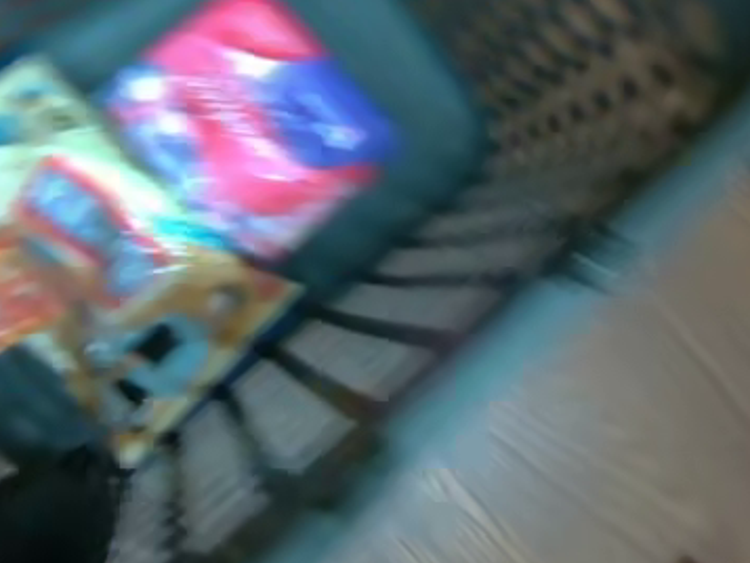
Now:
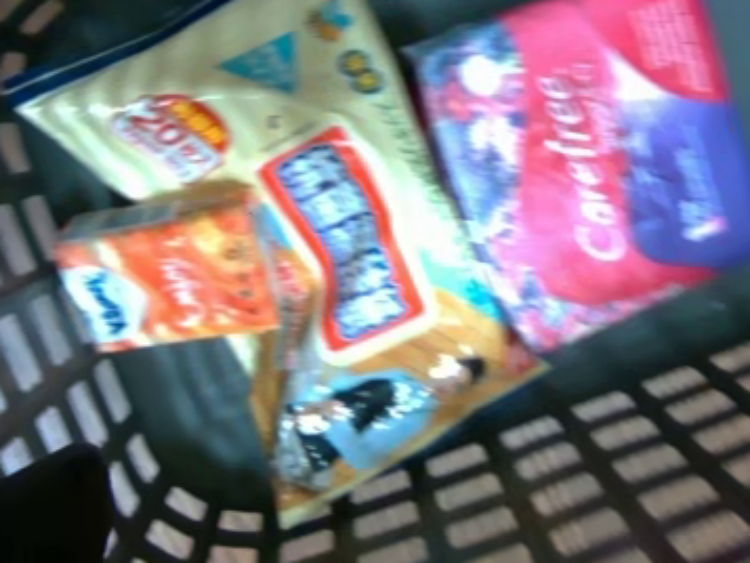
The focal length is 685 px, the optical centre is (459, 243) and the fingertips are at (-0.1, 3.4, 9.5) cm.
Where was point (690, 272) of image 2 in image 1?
[350, 170]
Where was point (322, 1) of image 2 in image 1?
[17, 85]
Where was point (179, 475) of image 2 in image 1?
[35, 465]
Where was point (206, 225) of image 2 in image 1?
out of view
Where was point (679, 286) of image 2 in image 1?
[350, 183]
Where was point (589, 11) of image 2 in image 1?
[203, 31]
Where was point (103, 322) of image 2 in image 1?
out of view
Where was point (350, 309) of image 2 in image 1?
[114, 280]
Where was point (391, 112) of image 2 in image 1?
[91, 134]
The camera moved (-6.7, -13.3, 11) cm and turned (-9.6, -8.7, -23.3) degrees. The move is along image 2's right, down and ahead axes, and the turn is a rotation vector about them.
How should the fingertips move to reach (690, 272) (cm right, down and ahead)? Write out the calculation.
Same point in image 1: (350, 170)
Lens distortion: small
Without the rotation = (350, 170) rotated by (9.6, 8.7, 23.3) degrees = (512, 37)
Shift in y = 37 - 272 = -235 px
Pixels from centre = 37 - 243 = -206 px
Depth = (focal length * move down - pixels from centre * move ahead) / shift = (685 * (-13.3) - (-206) * 11) / (-235) = (-9110.5 - (-2266)) / (-235) = -6844.5 / (-235) = 29.1 cm
Right of the camera = (x - centre x) * depth / focal length = (690 - 459) * 29.1 / 685 = 9.8 cm
Down from the camera = (y - centre y) * depth / focal length = (272 - 243) * 29.1 / 685 = 1.2 cm
From the fingertips = (right, down, depth) - fingertips = (9.8, 1.2, 29.1) - (-0.1, 3.4, 9.5) = (9.9, -2.2, 19.6) cm
Would closing now pinch that exact spot? no
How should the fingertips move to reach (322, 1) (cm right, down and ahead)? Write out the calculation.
Same point in image 1: (17, 85)
Lens distortion: small
Without the rotation = (17, 85) rotated by (9.6, 8.7, 23.3) degrees = (242, -167)
Shift in y = -167 - 1 = -168 px
Pixels from centre = -167 - 243 = -410 px
Depth = (focal length * move down - pixels from centre * move ahead) / shift = (685 * (-13.3) - (-410) * 11) / (-168) = (-9110.5 - (-4510)) / (-168) = -4600.5 / (-168) = 27.4 cm
Right of the camera = (x - centre x) * depth / focal length = (322 - 459) * 27.4 / 685 = -5.5 cm
Down from the camera = (y - centre y) * depth / focal length = (1 - 243) * 27.4 / 685 = -9.7 cm
From the fingertips = (right, down, depth) - fingertips = (-5.5, -9.7, 27.4) - (-0.1, 3.4, 9.5) = (-5.4, -13.1, 17.9) cm
Would closing now pinch that exact spot? no
